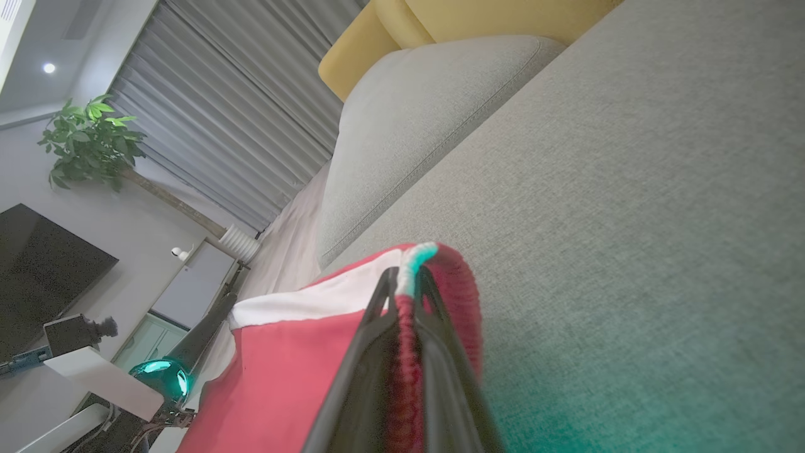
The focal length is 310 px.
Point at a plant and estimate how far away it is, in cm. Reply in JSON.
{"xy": [88, 145], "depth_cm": 238.8}
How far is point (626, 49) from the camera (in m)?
0.209
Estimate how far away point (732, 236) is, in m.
0.099
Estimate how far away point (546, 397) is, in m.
0.111
